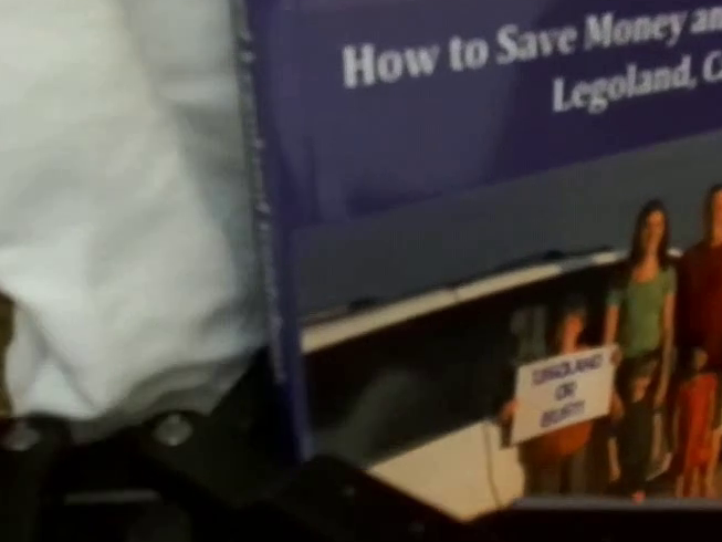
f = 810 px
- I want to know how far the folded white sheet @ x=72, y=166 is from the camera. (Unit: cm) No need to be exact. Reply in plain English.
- Close to 10 cm.
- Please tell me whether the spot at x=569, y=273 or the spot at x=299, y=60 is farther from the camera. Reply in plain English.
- It would be the spot at x=569, y=273.
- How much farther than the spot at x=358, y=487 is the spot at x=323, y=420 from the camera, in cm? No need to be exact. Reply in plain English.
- The spot at x=323, y=420 is farther by 2 cm.
